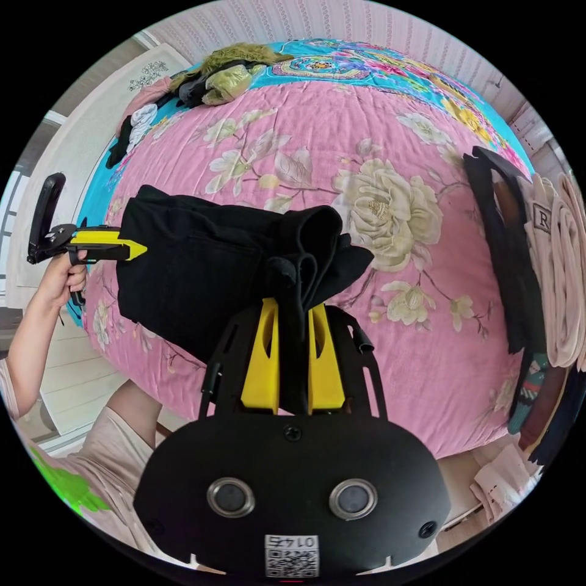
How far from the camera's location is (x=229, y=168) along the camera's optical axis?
0.25 metres

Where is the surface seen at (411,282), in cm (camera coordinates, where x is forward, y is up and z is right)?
(19.8, 2.0, 16.3)

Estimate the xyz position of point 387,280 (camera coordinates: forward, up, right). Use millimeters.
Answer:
(205, 23, 129)

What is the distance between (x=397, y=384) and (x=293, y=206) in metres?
0.30

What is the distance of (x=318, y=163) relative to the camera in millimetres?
228

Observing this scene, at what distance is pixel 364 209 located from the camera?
0.719ft

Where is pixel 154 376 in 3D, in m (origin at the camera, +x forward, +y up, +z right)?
(0.269, -0.164, -0.286)

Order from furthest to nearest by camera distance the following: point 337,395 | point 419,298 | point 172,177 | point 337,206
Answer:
point 172,177 > point 337,206 > point 419,298 > point 337,395

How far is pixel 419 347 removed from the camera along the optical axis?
0.19 metres

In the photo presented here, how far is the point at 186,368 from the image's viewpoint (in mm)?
251

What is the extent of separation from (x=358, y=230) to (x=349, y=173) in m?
0.10

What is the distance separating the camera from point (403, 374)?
0.644 feet

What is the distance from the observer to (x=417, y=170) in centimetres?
19.2

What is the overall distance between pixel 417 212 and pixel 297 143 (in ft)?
0.76

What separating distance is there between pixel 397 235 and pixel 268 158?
0.25 meters

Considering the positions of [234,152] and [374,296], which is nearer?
[374,296]

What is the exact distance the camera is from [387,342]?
0.666ft

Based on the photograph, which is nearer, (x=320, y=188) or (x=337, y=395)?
(x=337, y=395)

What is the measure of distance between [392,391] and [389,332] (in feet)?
0.29

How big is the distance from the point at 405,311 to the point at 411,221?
0.429ft

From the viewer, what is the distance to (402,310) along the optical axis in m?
0.20

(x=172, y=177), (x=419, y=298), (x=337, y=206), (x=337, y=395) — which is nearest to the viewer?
(x=337, y=395)

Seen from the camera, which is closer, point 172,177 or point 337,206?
point 337,206
